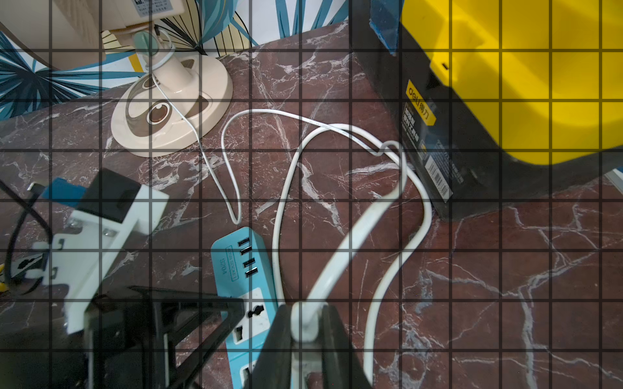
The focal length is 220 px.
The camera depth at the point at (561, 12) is 8.9 cm.
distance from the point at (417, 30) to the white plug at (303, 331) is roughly 19.6 cm
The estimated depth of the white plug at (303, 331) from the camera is 7.7 cm.
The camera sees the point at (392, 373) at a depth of 18.5 cm.
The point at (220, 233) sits 27.2 cm from the camera.
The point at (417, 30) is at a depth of 16.1 cm.
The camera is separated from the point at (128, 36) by 28.6 cm.
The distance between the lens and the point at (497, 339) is 18.3 cm.
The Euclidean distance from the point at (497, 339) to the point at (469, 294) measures 3.4 cm.
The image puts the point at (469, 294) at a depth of 20.0 cm.
